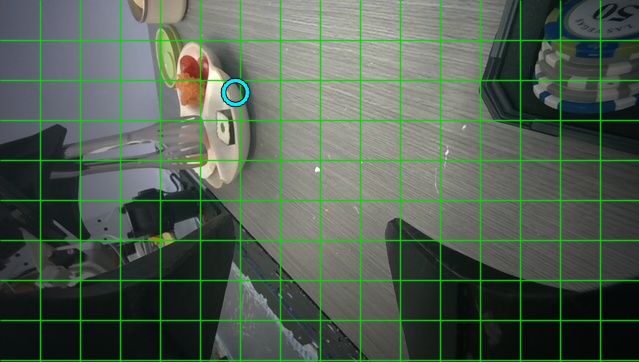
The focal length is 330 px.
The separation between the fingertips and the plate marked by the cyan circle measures 0.310 m.
